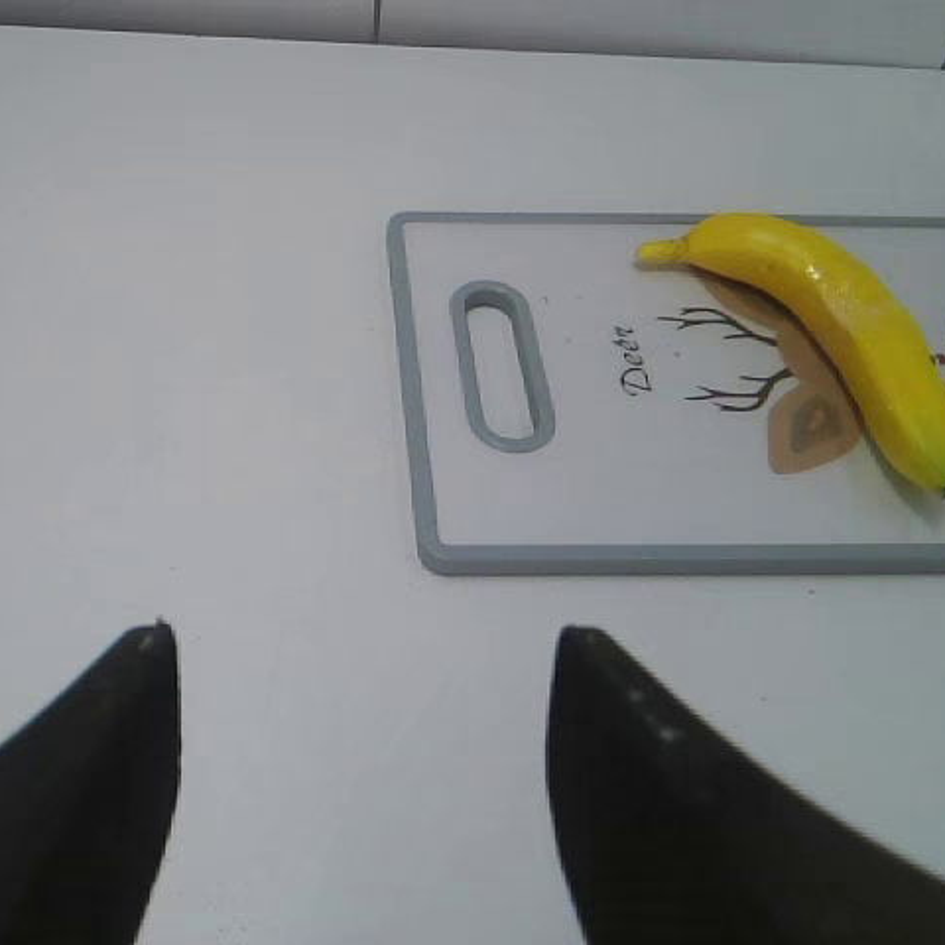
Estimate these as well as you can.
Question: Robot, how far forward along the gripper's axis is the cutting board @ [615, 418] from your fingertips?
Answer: 319 mm

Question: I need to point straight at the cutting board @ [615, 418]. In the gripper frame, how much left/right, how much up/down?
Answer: right by 118 mm; down by 72 mm

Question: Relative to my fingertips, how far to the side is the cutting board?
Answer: right by 118 mm

